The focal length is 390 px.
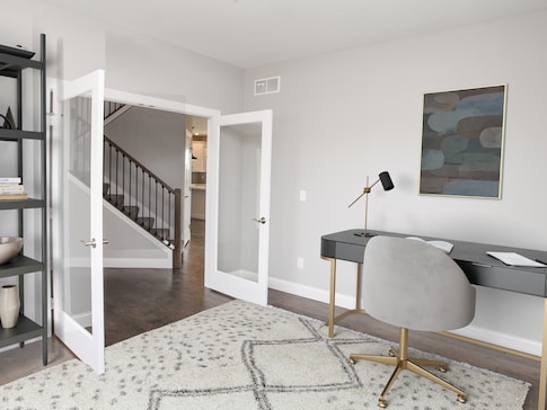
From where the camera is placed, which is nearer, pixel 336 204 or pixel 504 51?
pixel 504 51

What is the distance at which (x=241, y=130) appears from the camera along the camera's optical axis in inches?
167

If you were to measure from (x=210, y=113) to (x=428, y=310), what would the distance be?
118 inches

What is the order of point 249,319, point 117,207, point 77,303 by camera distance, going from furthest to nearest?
point 117,207 → point 249,319 → point 77,303

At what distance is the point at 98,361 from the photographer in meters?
2.59

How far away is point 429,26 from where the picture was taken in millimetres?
3313

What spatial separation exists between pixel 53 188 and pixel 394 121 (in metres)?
2.98

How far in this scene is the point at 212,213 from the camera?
4475 mm

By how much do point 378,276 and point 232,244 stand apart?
88.8 inches

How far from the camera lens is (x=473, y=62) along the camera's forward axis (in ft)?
10.7

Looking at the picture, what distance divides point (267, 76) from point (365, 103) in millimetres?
1307

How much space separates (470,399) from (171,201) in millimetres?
5181

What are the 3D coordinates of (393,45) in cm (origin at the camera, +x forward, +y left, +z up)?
(366, -111, 149)

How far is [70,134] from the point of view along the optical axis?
288 cm

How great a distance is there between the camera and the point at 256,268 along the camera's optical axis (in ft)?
13.7

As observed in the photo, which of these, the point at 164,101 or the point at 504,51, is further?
the point at 164,101

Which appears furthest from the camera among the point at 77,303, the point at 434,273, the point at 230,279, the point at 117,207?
the point at 117,207

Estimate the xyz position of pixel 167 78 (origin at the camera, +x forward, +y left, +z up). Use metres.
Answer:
(3.83, 1.05, 1.25)

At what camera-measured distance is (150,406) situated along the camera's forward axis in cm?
228

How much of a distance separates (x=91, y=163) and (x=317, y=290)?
2.71 meters

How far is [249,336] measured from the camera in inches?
129

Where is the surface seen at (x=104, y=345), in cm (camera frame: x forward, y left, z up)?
(280, 120, -99)

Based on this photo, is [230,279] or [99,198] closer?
[99,198]
